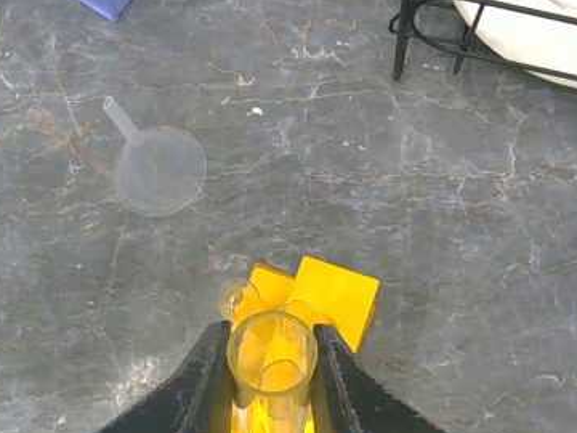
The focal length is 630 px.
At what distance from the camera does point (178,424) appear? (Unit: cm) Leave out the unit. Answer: 8.7
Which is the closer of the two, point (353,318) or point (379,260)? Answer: point (353,318)
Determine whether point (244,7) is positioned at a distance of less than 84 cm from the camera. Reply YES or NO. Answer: YES
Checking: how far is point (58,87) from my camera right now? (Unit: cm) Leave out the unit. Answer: 44.5
